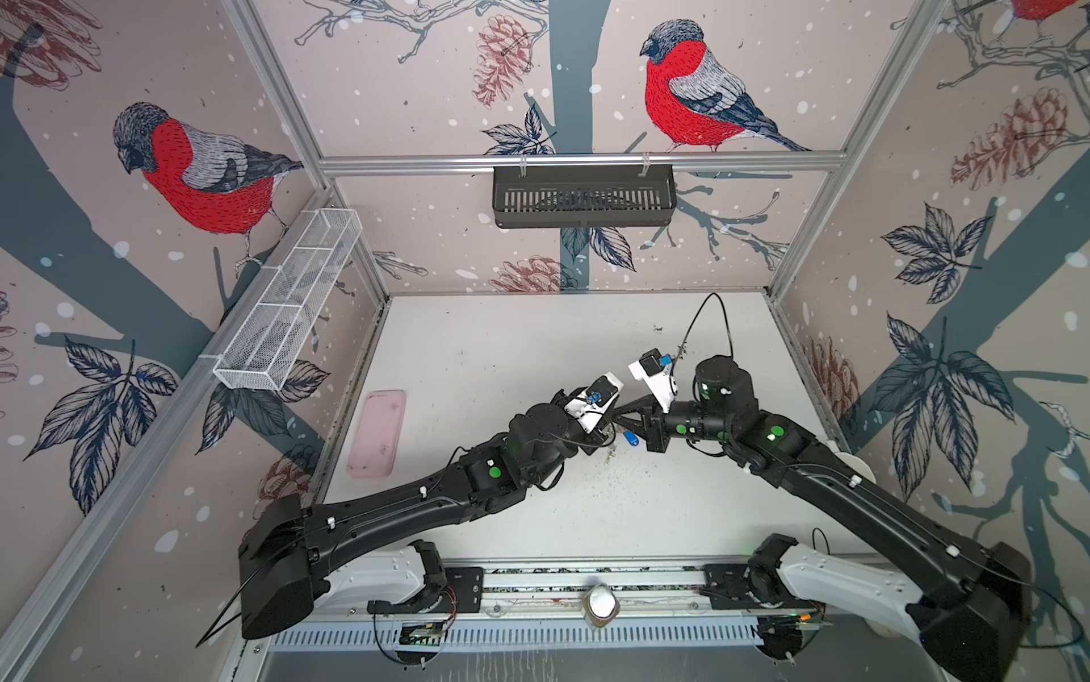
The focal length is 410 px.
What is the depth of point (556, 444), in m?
0.515
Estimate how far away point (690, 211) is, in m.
1.096
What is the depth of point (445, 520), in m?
0.514
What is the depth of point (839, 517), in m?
0.486
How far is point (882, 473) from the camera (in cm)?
85.6
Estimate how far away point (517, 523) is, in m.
0.824
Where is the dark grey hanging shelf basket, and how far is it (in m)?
(524, 197), 0.973 m
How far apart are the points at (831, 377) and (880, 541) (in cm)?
66.6
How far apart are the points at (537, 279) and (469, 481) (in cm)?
82.0
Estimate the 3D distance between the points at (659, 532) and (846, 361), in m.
0.594
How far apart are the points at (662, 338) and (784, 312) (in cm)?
42.1
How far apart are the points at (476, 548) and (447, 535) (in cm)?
6.3
